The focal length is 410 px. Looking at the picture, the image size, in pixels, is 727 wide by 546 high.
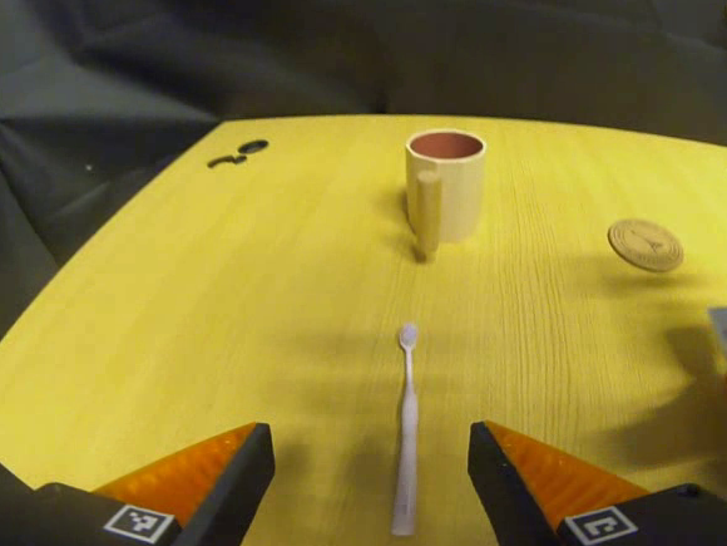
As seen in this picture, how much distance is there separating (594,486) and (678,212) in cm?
47.7

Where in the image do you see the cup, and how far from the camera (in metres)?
(443, 188), 0.340 metres

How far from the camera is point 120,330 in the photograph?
0.323 m

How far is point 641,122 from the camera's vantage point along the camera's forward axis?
1.750 feet

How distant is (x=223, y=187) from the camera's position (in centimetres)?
51.7

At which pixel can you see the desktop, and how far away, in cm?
(201, 294), 35.6 cm

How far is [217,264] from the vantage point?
390 millimetres

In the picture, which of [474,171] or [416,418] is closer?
[416,418]

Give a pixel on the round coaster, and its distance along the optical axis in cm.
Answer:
(646,244), 35.6 cm

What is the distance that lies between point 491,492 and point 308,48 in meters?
0.666

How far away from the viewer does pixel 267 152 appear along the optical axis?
0.593m

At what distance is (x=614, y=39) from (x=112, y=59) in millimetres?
853

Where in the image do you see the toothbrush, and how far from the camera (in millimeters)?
[406,426], 243 millimeters

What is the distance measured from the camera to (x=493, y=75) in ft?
1.753

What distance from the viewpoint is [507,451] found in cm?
12.3

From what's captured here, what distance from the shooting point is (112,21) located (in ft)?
1.530

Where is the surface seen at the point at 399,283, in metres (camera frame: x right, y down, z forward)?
(0.031, 0.010, 0.352)

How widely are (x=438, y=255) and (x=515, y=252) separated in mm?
77

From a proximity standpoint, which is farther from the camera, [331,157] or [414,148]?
[331,157]

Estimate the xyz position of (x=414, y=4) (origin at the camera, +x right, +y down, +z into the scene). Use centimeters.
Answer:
(7.1, -43.5, 45.2)

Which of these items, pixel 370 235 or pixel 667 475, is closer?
pixel 667 475
